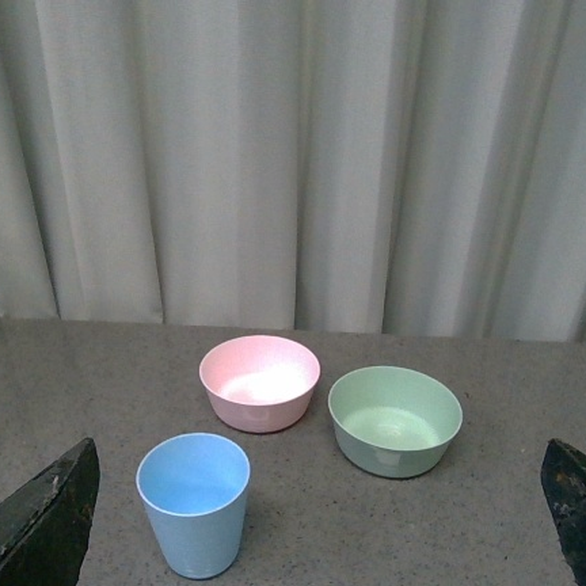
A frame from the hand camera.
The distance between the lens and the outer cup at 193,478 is 41 centimeters.
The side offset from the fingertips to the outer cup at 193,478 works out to 6 centimeters left.
